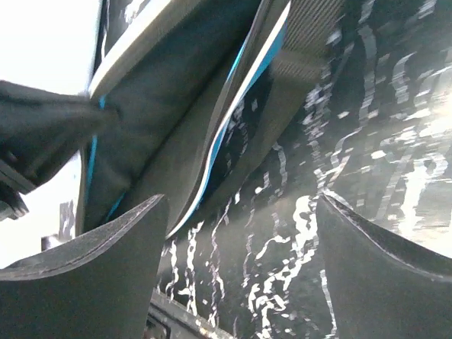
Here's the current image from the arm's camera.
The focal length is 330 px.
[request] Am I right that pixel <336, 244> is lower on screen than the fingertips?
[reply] yes
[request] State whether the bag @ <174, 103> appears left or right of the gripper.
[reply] left
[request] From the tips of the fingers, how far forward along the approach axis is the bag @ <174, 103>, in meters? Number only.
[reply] 0.152
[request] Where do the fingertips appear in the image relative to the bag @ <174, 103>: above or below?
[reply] below
